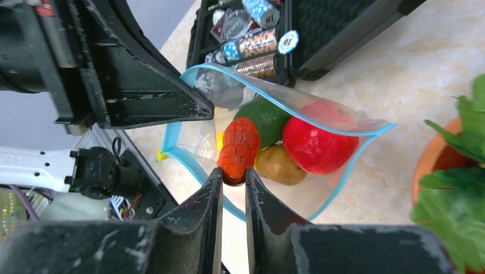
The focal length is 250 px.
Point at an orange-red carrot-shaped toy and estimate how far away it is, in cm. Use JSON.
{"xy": [241, 140], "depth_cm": 15.8}
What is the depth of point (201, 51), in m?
0.51
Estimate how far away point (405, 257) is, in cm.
3.1
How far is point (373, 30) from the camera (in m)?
0.27
